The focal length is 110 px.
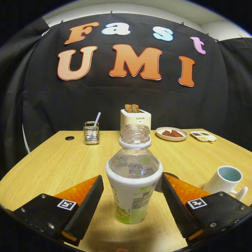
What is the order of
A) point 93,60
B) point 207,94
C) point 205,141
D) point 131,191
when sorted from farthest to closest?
point 207,94 → point 93,60 → point 205,141 → point 131,191

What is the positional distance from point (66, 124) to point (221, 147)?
0.960m

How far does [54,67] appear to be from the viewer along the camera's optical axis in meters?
0.574

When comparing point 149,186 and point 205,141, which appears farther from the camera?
point 205,141

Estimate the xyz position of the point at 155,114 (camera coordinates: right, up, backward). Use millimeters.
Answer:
(197, 89, -747)

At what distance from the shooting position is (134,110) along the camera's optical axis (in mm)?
528

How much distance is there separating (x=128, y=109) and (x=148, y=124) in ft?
0.416

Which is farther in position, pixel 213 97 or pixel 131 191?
pixel 213 97

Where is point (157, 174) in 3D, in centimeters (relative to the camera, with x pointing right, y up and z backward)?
(3.3, -5.9, -10.9)

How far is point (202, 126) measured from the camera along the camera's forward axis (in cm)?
85.6

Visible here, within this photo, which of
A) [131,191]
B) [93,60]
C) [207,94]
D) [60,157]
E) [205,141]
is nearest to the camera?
[131,191]

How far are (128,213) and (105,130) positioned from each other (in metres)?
0.634

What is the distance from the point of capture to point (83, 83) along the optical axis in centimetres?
63.7

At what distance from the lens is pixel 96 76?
63.0 cm

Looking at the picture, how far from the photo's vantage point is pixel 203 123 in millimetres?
850

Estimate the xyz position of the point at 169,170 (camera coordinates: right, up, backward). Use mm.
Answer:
(137, -161, -317)

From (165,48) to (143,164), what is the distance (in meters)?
0.919

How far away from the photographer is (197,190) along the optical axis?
8.4 cm

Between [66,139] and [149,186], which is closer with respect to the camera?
[149,186]

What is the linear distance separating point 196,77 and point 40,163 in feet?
3.791

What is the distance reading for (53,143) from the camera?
1.628 ft

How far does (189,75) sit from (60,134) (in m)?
1.024

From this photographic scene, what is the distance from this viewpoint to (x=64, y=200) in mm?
67
